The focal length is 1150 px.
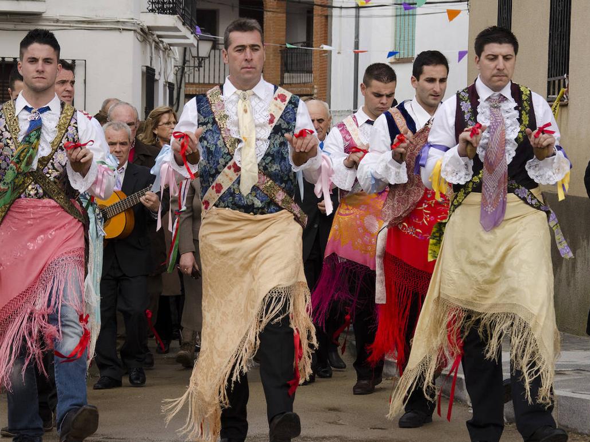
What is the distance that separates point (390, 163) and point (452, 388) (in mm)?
1313

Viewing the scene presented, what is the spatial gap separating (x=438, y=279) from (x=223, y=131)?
1344 millimetres

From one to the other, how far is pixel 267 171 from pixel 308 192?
3.35m

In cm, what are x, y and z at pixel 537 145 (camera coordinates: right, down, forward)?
(116, -36, 550)

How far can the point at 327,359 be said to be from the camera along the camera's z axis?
8839mm

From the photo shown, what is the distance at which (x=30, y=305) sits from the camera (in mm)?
5785

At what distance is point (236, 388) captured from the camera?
5904 millimetres

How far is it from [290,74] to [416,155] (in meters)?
34.1

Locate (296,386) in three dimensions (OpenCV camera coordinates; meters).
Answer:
(0.01, 0.82, 5.68)

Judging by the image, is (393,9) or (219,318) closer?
(219,318)

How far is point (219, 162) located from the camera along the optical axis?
5848 millimetres

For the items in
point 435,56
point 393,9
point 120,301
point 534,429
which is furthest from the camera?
point 393,9

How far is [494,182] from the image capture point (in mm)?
5619

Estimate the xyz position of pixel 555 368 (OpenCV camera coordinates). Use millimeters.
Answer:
(1799, 1020, 7919)

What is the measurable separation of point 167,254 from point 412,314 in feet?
10.1

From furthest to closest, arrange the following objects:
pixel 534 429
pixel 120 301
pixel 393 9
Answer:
1. pixel 393 9
2. pixel 120 301
3. pixel 534 429

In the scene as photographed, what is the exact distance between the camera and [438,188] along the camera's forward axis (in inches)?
228

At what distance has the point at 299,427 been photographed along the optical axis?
18.0 ft

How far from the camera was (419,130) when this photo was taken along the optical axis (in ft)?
22.8

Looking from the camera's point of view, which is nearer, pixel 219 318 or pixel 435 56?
pixel 219 318

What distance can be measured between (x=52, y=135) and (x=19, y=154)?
234mm

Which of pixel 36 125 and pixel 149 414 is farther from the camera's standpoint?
pixel 149 414

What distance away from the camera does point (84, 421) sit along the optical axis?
18.2ft
